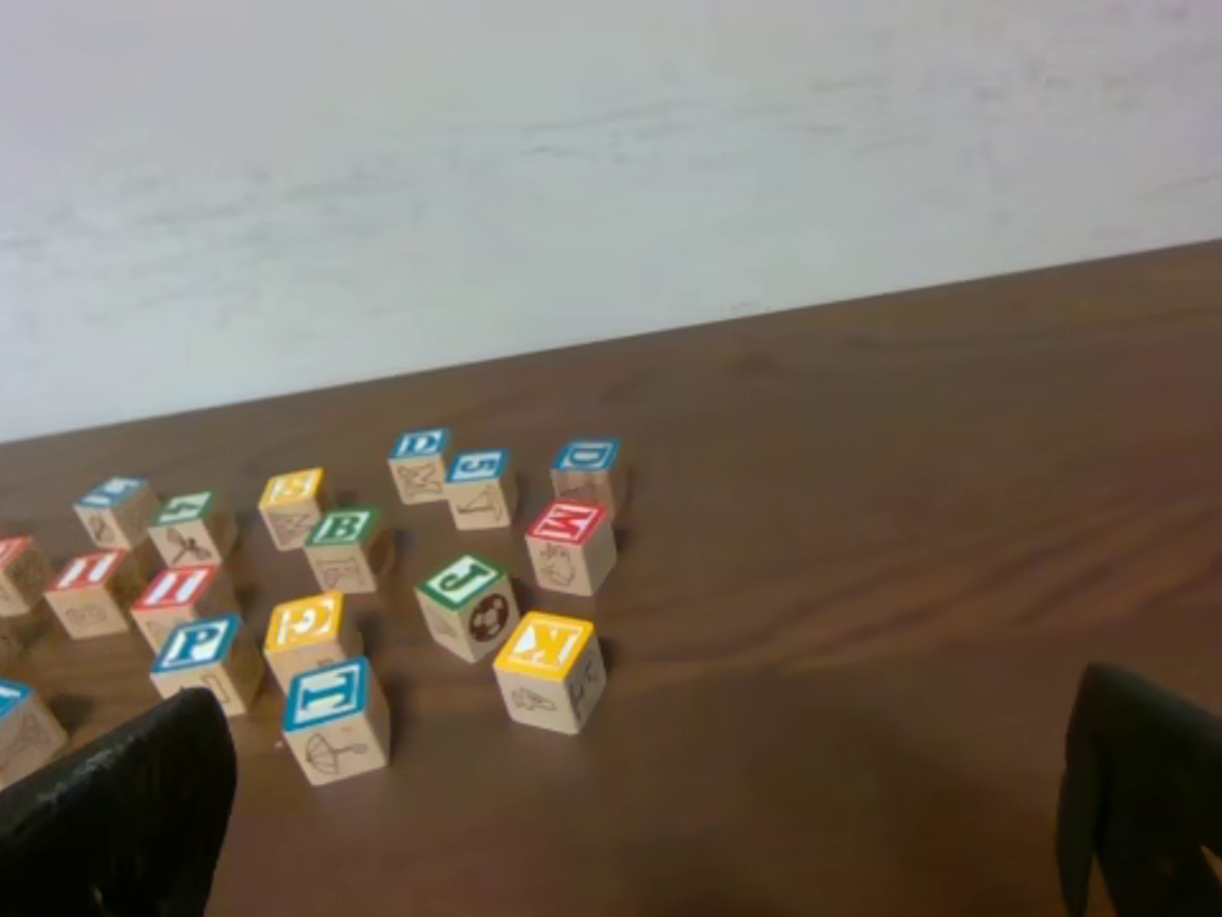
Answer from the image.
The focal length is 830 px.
If we moved the yellow-faced cube at pixel 291,500 instead of the camera, which way sideways would it need to go to be horizontally centred in the photo? Return JSON.
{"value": "right"}

Does the block at pixel 551,663 need to move down or up in the image so that it reaches the yellow-faced cube at pixel 291,500? Return JSON.
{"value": "up"}

hey, in this photo is the block at pixel 551,663 on the left or right side of the yellow-faced cube at pixel 291,500? Return JSON.
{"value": "right"}

